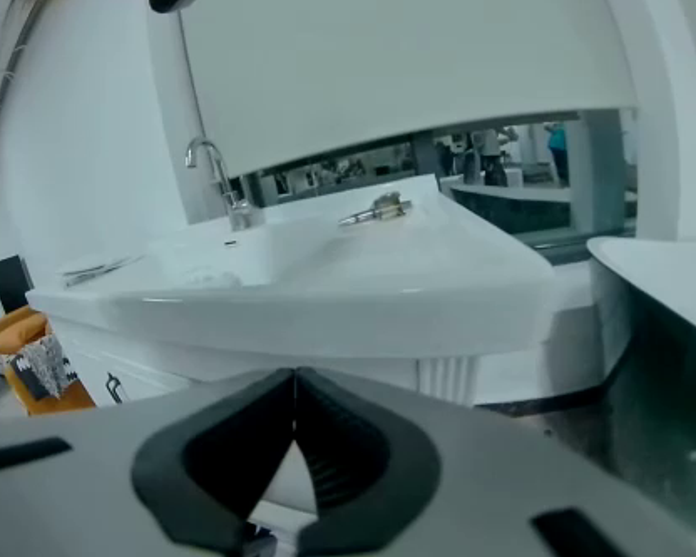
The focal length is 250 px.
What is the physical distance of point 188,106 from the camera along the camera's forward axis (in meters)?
0.667

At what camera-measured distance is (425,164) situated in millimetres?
721

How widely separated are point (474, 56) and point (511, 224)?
95.3cm

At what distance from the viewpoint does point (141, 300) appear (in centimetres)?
18.9

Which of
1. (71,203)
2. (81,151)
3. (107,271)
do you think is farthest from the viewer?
(71,203)

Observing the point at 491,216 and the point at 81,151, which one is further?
the point at 491,216

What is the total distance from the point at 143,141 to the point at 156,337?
0.845 meters

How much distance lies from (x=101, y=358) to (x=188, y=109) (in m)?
0.855

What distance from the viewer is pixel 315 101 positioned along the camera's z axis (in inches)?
25.50

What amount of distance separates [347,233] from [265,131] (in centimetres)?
54.6

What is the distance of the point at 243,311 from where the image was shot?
0.522 feet

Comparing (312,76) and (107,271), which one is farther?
(312,76)

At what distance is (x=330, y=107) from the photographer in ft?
2.138

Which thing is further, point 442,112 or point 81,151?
point 81,151

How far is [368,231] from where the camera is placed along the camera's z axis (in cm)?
41.2

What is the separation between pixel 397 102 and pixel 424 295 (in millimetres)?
709

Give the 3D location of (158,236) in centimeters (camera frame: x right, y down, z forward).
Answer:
(-70.3, -14.0, 76.6)

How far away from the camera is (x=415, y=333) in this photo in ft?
0.456

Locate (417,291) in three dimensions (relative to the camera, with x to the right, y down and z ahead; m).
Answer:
(0.036, 0.007, 0.131)

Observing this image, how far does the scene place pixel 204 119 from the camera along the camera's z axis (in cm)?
71.5

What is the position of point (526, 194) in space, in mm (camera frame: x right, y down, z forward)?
(961, -406, 1195)

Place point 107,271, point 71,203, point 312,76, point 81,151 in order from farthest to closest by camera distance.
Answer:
point 71,203 → point 81,151 → point 312,76 → point 107,271

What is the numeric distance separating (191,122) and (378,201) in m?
0.785
